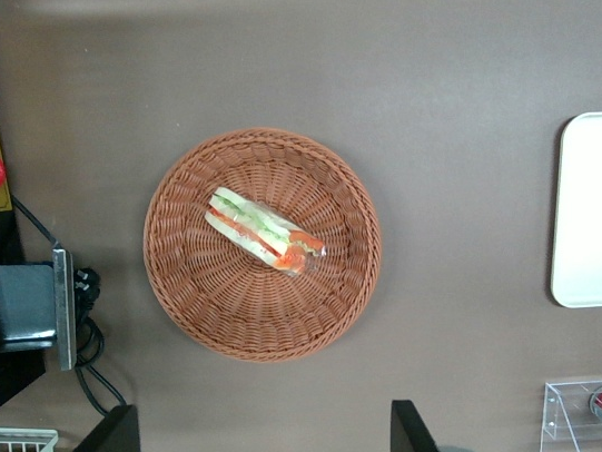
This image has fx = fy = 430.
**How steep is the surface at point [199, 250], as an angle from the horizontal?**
9°

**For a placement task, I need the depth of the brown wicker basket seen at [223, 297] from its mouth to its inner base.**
0.05m

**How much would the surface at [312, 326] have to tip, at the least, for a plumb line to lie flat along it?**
43°

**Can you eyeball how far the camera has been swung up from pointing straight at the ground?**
7°

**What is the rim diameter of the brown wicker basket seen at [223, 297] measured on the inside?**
0.27m

